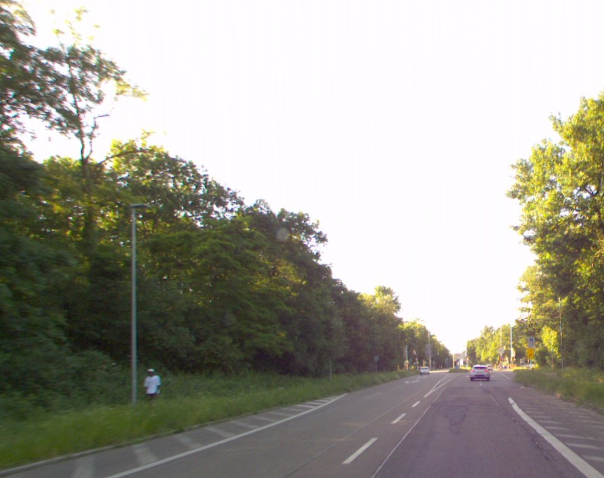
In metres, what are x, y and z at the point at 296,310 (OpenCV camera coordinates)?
(-0.35, 5.75, 46.80)

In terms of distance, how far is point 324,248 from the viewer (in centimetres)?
5231

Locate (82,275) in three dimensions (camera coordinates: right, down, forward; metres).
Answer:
(-13.02, 2.66, 40.18)

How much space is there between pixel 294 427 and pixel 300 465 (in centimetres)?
720

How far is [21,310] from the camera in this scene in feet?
72.3

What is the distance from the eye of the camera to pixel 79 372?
2513cm

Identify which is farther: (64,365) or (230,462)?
(64,365)

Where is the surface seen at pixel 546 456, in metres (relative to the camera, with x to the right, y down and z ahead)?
(3.96, 3.48, 8.02)

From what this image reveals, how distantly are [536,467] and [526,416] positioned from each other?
8414 millimetres

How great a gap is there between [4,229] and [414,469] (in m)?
19.1

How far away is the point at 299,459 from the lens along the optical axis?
9378 mm

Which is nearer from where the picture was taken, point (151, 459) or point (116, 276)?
point (151, 459)

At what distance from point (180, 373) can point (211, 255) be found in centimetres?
762

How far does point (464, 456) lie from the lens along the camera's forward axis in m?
8.44

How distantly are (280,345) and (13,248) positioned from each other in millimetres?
28046

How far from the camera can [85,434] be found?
1411 centimetres

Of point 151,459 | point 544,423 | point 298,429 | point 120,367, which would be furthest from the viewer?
point 120,367

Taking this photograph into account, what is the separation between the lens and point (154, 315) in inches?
1237

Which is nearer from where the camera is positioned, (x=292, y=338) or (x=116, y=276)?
(x=116, y=276)

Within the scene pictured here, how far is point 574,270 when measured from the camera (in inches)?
1380

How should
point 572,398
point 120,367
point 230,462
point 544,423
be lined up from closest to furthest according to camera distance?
point 230,462
point 544,423
point 572,398
point 120,367

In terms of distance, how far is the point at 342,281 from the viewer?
74955 millimetres

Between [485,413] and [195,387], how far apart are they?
60.6 ft
